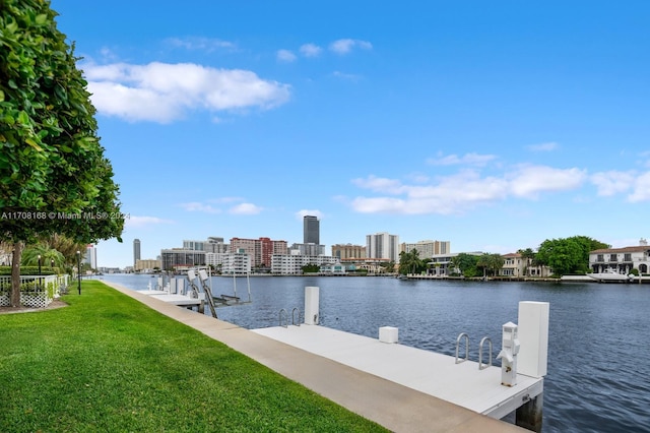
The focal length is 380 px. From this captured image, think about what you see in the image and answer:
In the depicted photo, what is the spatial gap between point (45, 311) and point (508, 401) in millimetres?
18961

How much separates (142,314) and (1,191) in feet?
52.2

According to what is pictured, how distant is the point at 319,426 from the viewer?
5.46m

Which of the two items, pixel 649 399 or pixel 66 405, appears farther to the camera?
pixel 649 399

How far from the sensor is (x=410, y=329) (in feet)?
82.0

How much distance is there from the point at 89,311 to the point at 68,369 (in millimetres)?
11158

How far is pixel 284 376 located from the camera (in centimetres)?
789

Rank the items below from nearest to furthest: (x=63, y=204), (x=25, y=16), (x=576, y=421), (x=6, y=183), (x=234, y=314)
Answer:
1. (x=25, y=16)
2. (x=6, y=183)
3. (x=63, y=204)
4. (x=576, y=421)
5. (x=234, y=314)

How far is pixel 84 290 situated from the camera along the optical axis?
114ft

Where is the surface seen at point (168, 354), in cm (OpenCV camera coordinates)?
(-399, 350, 974)

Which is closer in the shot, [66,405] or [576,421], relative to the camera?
[66,405]

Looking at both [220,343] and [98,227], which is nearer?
[98,227]

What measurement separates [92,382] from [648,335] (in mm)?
29203

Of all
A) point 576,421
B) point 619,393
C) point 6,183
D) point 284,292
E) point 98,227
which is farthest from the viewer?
point 284,292

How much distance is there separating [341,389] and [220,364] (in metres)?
3.11

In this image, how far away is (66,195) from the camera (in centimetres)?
451

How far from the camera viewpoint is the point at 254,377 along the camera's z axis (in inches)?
302

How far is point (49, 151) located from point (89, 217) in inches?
142

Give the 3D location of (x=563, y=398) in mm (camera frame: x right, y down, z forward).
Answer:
(7286, 5577, 11734)

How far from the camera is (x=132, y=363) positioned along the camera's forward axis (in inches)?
344

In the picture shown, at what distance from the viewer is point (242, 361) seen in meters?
8.97

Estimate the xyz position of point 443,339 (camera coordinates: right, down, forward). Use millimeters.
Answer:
(6555, 6837, 21250)

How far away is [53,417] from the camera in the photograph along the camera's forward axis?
18.7 ft
